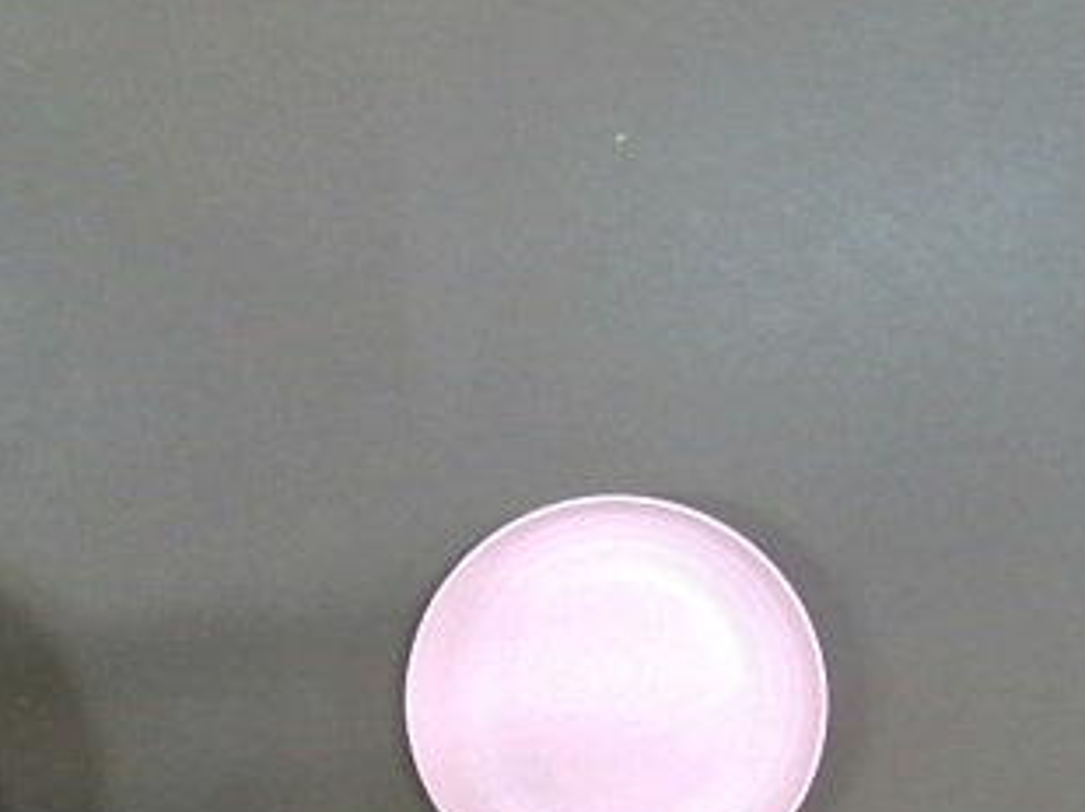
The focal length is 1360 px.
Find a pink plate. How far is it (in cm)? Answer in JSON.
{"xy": [617, 666], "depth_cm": 65.2}
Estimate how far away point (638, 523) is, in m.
0.639
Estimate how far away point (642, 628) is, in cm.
65.0
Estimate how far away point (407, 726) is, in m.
0.664
